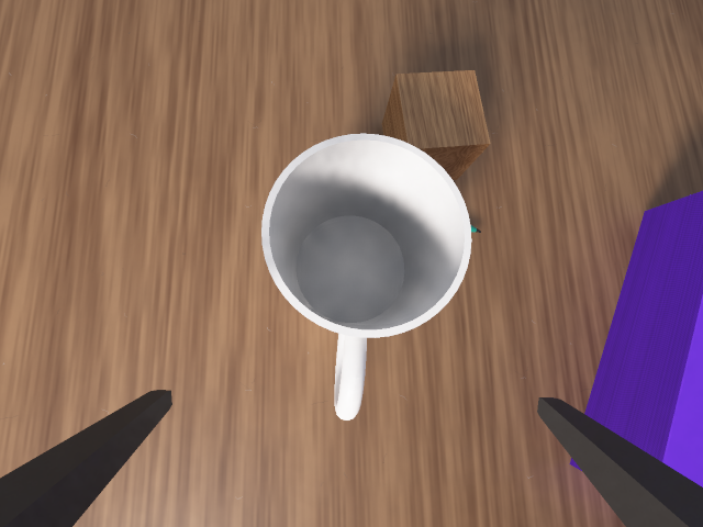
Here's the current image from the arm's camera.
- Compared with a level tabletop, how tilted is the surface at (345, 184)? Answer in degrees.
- Roughly 88 deg
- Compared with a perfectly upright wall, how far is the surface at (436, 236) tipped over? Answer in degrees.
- Roughly 1 deg
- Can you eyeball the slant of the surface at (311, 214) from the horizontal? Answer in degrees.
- Roughly 87 deg
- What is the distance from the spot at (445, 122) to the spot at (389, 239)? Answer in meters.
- Roughly 0.079 m
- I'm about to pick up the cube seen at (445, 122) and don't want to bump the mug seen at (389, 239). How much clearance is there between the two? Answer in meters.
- Roughly 0.027 m
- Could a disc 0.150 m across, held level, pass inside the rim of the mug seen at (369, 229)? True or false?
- False
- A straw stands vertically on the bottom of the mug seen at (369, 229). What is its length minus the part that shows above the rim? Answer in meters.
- Roughly 0.088 m
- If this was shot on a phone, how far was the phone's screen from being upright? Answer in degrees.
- Roughly 78 deg
